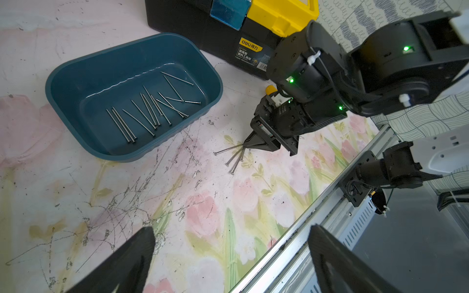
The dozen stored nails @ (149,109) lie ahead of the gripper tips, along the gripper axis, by 25.3 centimetres.
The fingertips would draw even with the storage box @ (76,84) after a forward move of 20.8 centimetres.
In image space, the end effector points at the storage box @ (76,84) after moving up.
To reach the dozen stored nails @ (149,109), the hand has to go left.
